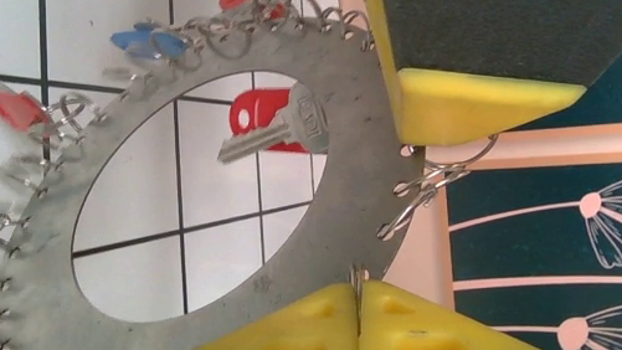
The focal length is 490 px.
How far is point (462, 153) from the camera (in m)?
0.616
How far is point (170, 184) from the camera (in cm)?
35.4
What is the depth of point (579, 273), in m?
0.557
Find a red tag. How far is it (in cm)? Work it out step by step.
Pixel: (20, 111)
Edges: (6, 122), (29, 96)
Apparent size = √((29 − 6)² + (122 − 96)²) = 35 px
Real size ≈ 1.8 cm
Distance from the camera = focal length × real size / apparent size = 490 × 1.8 / 35 = 25.2 cm
